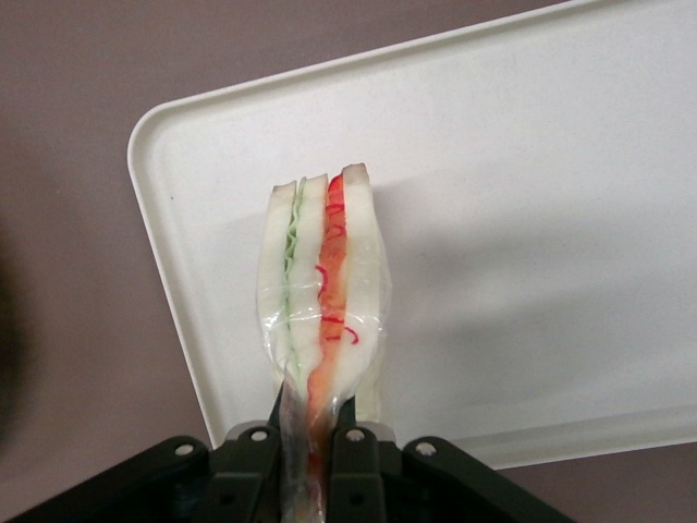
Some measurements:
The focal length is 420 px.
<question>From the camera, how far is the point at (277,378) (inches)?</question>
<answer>About 5.7 inches.</answer>
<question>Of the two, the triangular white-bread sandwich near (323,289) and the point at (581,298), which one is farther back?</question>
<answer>The point at (581,298).</answer>
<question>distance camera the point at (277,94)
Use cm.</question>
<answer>About 24.9 centimetres.</answer>
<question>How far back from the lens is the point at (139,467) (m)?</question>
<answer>About 0.101 metres.</answer>
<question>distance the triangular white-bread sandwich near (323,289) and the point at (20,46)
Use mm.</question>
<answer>About 259 millimetres.</answer>
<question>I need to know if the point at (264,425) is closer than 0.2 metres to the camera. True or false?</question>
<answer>True.</answer>
